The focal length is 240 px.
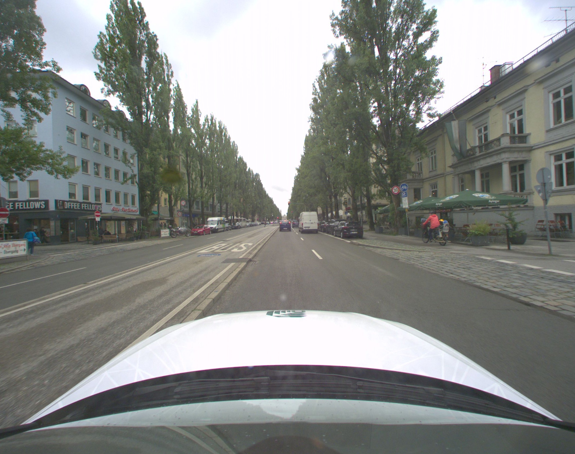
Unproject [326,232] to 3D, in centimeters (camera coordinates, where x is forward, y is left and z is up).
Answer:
(2755, -451, -58)

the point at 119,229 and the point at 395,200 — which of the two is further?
the point at 119,229

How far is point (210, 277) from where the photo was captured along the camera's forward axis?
614 cm

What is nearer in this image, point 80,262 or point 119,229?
point 80,262

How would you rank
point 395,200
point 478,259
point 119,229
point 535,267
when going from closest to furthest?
point 535,267 → point 478,259 → point 395,200 → point 119,229

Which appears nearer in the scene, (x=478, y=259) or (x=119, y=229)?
(x=478, y=259)

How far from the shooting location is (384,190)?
21.3 m

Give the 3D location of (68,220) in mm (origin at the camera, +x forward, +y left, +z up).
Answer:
(28646, 26620, 834)

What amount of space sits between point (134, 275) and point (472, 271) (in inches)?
361

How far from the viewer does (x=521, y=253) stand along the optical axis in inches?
352

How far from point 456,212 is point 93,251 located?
27548 mm

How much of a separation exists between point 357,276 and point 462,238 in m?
10.7

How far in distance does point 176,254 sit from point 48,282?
5406 millimetres

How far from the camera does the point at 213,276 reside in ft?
20.2

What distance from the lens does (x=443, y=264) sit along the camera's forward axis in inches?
299

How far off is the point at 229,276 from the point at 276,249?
6.58 m

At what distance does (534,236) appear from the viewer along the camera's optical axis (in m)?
14.5

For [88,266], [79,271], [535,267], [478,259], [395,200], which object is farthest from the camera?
[395,200]

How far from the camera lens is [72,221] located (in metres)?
25.3

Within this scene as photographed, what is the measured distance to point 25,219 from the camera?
894 inches

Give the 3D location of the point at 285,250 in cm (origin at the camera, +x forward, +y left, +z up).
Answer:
(1209, 12, -117)

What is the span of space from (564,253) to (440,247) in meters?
3.73

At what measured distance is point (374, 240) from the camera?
52.6ft
